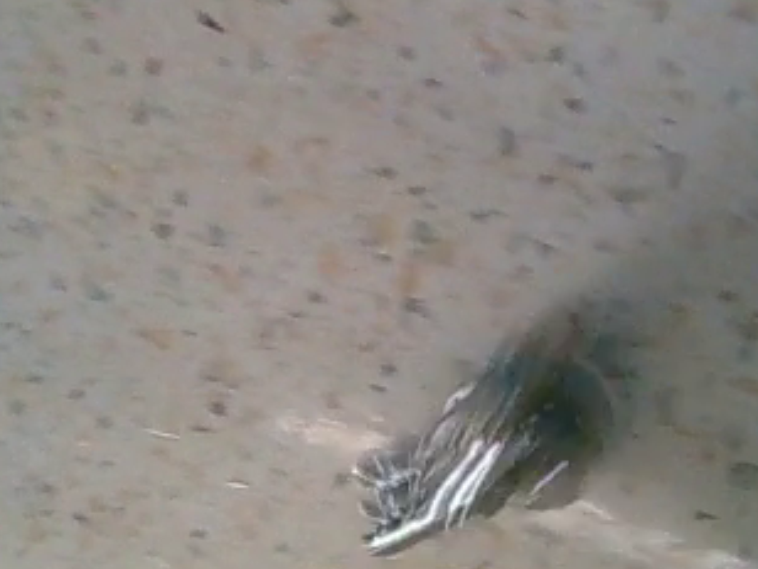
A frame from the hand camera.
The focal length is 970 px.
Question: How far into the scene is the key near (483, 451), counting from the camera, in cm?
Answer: around 11.4 cm

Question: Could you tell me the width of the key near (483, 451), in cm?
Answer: around 1.5 cm

